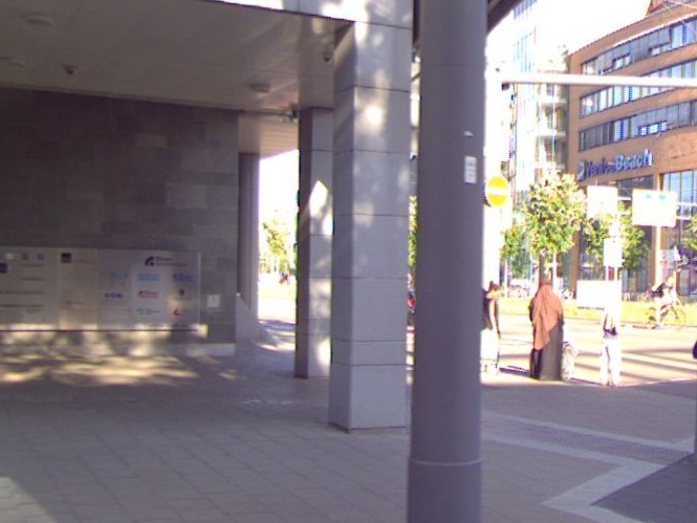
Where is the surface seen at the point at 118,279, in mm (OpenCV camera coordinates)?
(-3950, 315, 18550)

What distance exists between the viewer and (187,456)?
8425 mm

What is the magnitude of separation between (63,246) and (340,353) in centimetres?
922

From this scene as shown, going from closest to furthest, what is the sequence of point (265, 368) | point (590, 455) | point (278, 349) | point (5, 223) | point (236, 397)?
1. point (590, 455)
2. point (236, 397)
3. point (265, 368)
4. point (5, 223)
5. point (278, 349)

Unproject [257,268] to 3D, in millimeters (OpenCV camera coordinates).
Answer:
(-2141, 186, 25134)

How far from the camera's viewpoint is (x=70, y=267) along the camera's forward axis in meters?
18.2

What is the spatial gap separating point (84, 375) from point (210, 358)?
3.95 meters

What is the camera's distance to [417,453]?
19.7ft

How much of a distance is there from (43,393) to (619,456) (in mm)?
6189

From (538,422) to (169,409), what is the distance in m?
3.92

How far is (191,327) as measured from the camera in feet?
62.7

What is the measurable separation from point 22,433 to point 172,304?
9873 mm

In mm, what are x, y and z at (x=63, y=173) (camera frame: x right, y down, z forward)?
(-4791, -1417, 18288)

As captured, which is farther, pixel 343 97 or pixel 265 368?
pixel 265 368

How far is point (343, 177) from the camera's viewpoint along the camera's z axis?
1039 centimetres

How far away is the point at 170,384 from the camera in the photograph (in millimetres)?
13225

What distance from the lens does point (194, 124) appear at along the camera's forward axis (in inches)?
754

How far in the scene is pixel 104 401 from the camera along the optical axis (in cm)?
1118

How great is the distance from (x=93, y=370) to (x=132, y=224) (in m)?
4.58

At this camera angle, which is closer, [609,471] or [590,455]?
[609,471]

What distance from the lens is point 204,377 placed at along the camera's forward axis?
14.1 meters

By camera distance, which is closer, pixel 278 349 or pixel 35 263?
pixel 35 263

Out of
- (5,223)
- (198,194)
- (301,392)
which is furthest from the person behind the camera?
(198,194)
